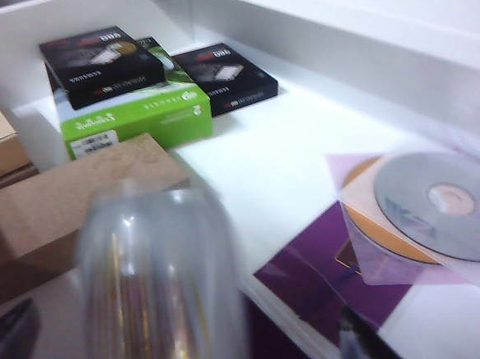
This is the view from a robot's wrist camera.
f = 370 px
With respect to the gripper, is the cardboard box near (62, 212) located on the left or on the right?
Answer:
My answer: left.
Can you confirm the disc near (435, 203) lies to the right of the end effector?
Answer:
yes
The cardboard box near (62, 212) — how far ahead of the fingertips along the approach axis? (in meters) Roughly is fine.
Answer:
Close to 0.16 meters.
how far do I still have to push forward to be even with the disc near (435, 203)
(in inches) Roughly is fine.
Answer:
Close to 7 inches.
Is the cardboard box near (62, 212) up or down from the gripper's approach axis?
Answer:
Go down.
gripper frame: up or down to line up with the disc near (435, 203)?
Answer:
It's down.
